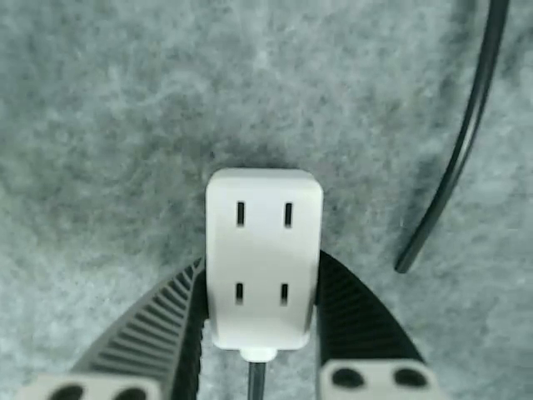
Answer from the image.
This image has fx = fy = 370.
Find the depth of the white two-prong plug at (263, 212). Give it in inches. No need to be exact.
Maybe 4 in.
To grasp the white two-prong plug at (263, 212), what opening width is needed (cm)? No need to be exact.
3 cm or so.
